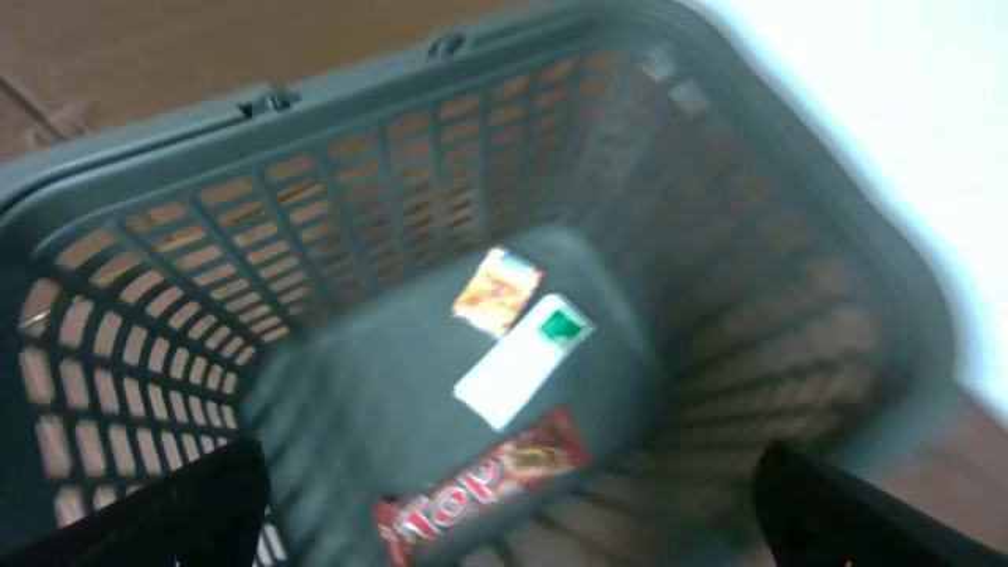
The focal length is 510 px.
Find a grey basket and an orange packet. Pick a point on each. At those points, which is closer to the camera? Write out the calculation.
Grey basket: pixel (788, 285), depth ≈ 33.0 cm
Orange packet: pixel (495, 292), depth ≈ 46.4 cm
Comparison: 33.0 < 46.4
Closer: grey basket
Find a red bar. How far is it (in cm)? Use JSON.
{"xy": [481, 482], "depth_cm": 41.0}
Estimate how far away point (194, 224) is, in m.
0.287
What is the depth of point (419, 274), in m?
0.478
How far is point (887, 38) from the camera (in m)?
0.450
